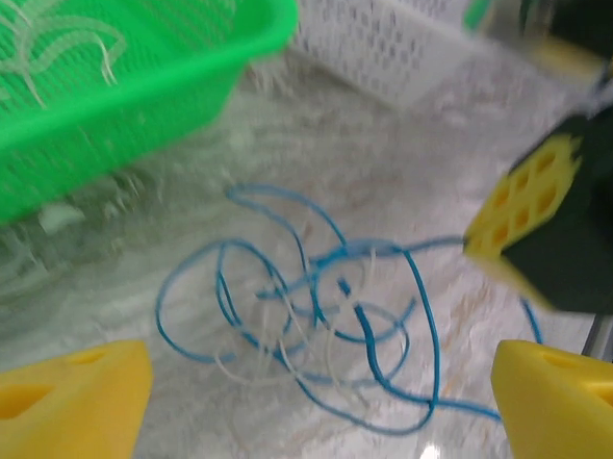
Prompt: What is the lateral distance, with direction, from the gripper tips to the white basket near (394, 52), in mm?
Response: Right by 61 mm.

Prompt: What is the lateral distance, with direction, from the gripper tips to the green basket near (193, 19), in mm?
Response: Left by 97 mm.

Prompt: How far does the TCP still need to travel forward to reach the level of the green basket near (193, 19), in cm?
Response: 27 cm.

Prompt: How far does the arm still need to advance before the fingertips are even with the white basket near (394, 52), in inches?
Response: 11 in.

